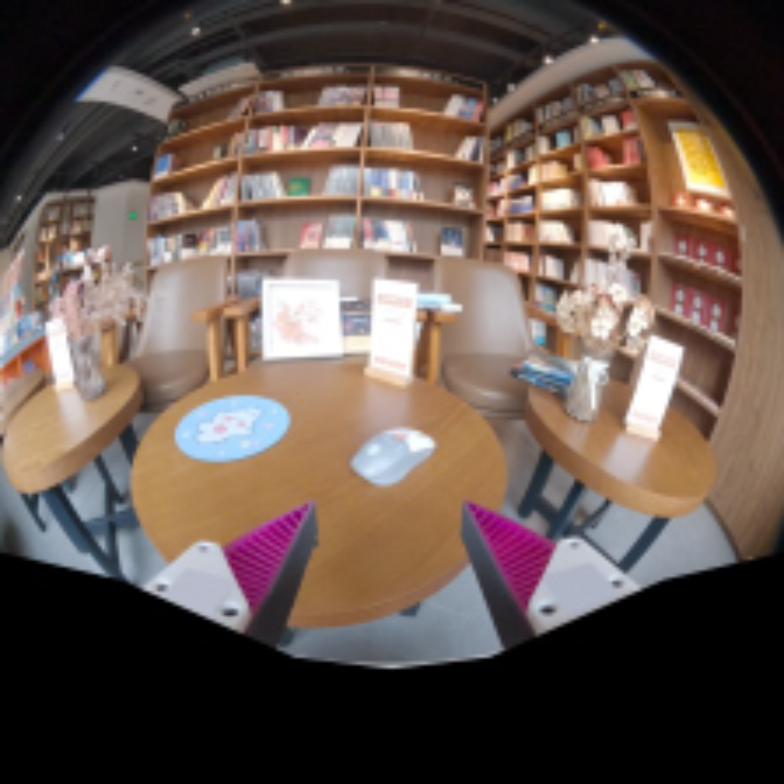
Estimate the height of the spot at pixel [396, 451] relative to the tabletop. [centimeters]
Approximately 3.2 centimetres
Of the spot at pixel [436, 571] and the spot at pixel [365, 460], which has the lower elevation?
The spot at pixel [436, 571]
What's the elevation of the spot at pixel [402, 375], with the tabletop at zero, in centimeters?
Approximately 2.0 centimetres
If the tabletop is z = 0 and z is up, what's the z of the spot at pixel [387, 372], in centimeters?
Approximately 1.8 centimetres
